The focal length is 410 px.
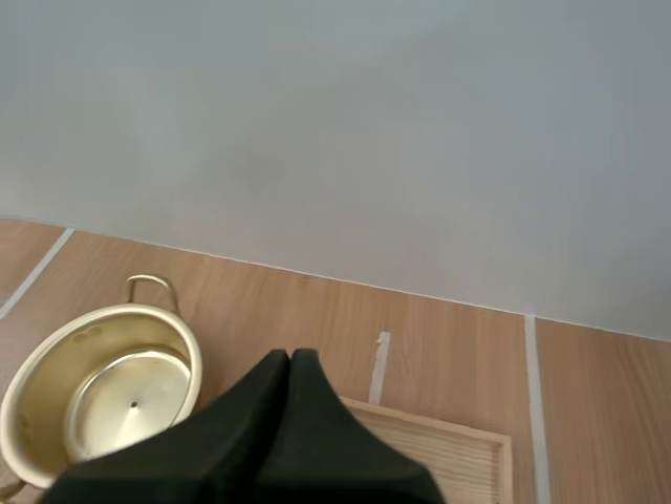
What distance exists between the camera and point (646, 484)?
0.372 metres

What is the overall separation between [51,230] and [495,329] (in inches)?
23.79

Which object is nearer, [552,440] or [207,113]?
[207,113]

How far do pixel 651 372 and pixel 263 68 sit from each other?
0.498 metres

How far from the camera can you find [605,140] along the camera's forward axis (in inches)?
11.15

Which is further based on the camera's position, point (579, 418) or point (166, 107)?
point (579, 418)

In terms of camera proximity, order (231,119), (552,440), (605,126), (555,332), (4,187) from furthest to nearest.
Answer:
(4,187)
(555,332)
(552,440)
(231,119)
(605,126)

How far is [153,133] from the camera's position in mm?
376

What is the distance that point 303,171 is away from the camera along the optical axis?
1.226 feet

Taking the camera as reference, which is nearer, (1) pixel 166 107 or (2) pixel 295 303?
(1) pixel 166 107

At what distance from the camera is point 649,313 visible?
431 millimetres

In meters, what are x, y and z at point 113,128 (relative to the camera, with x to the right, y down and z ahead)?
(-0.213, -0.121, 0.383)

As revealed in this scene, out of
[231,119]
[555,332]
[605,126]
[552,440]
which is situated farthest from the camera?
[555,332]

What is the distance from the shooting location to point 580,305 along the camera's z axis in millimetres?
446

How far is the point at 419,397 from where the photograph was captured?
0.423 metres

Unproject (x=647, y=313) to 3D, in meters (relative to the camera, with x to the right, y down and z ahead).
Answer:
(0.332, 0.061, 0.432)

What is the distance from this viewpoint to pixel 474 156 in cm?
31.9

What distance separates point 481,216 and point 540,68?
142 millimetres

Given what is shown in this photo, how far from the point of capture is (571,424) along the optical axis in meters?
0.405

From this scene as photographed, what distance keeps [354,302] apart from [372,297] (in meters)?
0.023

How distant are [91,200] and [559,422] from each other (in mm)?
584

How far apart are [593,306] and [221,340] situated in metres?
0.416

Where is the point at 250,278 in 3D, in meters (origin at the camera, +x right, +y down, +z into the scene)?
(-0.112, 0.029, 0.516)
